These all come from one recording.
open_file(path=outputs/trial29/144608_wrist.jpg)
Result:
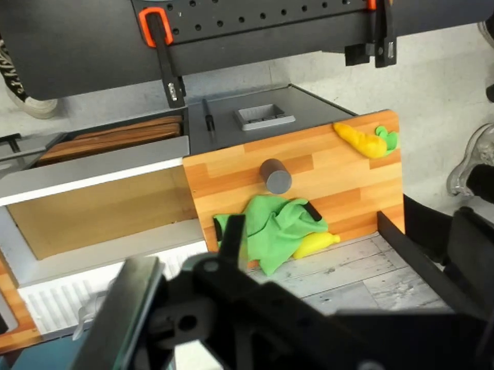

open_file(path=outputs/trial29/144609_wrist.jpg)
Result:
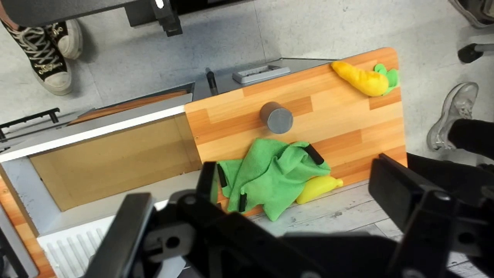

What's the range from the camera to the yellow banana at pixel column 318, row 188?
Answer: The depth is 538 millimetres.
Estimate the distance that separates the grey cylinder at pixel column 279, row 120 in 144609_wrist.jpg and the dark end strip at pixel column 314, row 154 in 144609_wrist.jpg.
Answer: That's roughly 104 millimetres.
